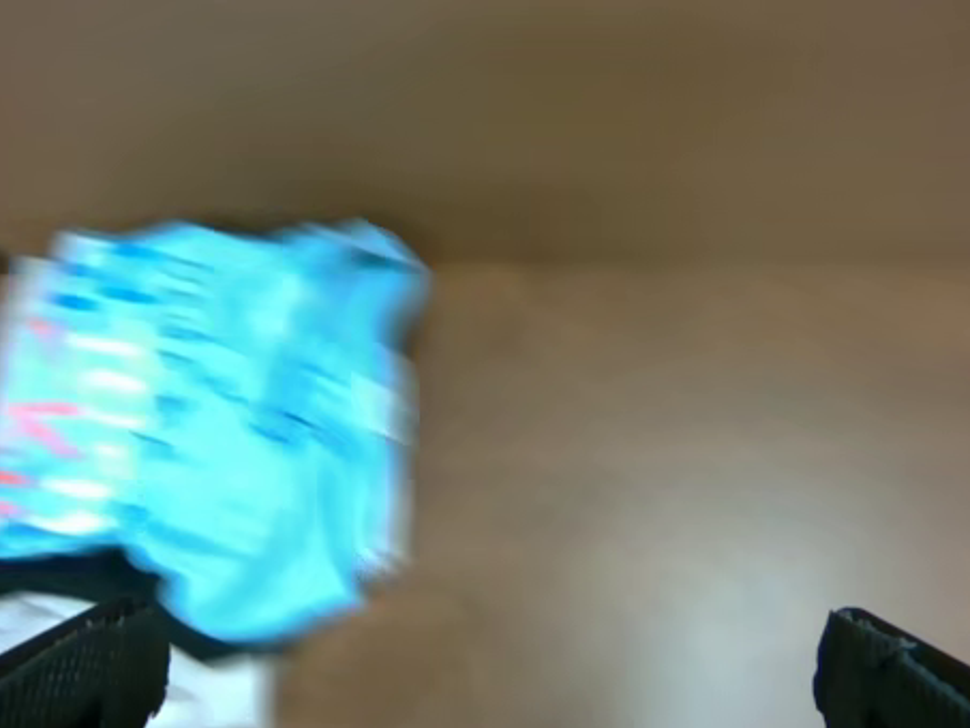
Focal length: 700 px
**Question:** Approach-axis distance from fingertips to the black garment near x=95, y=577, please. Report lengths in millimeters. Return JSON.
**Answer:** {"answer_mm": 223}

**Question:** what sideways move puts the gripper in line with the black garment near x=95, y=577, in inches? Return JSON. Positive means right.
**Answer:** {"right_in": -8.5}

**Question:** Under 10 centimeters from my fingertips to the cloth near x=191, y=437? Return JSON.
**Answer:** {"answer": false}

